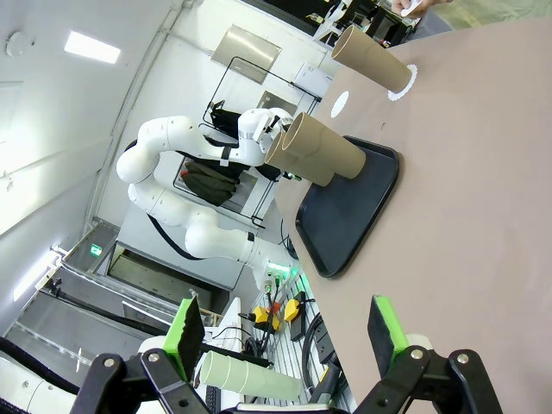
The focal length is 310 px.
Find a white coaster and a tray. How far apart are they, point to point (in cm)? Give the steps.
White coaster: pixel (392, 95), depth: about 61.4 cm
Tray: pixel (338, 213), depth: about 63.2 cm
Difference in the image plane: about 28.7 cm
Depth difference = 63.2 - 61.4 = 1.8 cm
Total distance = sqrt(difference in the image plane^2 + depth difference^2) = sqrt(28.7^2 + 1.8^2) = 28.8 cm
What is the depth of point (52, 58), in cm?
183.3
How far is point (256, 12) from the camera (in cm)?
366.3
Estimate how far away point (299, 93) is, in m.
4.116
